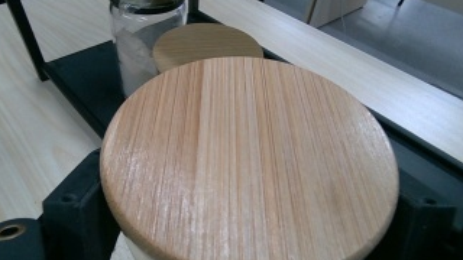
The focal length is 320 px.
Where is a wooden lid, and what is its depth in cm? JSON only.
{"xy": [248, 166], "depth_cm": 7.2}
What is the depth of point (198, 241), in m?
0.060
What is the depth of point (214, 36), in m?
0.225
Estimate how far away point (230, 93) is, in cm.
9.1
